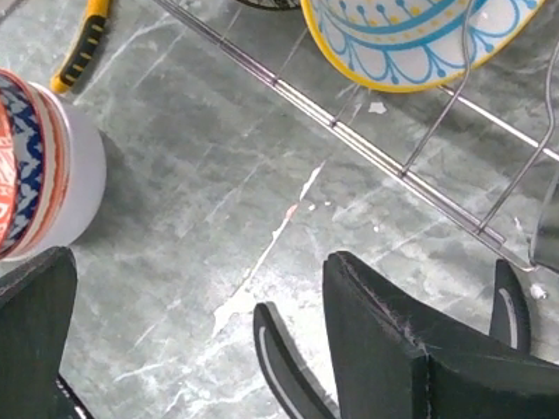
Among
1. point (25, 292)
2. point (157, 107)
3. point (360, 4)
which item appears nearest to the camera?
point (25, 292)

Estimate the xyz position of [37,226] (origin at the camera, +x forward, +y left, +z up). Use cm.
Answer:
(32.5, 13.4, -0.9)

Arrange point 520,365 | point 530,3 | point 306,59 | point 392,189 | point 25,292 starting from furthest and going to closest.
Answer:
point 306,59
point 392,189
point 530,3
point 25,292
point 520,365

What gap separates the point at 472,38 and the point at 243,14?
0.484 ft

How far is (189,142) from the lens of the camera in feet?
1.191

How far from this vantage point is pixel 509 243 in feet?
0.913

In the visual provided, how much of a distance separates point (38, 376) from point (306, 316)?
21.2 cm

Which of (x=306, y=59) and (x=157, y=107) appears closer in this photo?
(x=306, y=59)

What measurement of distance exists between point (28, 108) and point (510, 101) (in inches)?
9.49

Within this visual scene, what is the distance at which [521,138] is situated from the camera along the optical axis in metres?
0.279

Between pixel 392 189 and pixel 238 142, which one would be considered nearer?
pixel 392 189

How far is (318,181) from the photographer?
1.057 feet

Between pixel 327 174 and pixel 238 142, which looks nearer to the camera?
pixel 327 174

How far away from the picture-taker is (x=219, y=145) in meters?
0.353

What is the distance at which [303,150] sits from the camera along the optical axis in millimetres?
328

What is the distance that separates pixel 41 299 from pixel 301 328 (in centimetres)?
21.5

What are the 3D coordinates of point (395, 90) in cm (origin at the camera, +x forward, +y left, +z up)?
(23.3, -4.3, 4.5)

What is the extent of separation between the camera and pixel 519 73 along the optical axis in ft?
0.922

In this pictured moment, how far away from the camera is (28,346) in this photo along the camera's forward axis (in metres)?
0.111

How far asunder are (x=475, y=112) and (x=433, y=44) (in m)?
0.055

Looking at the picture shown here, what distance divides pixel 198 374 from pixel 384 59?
210 millimetres

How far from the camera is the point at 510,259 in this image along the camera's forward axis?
277 mm

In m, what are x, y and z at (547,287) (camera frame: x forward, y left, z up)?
(0.270, -0.113, -0.033)
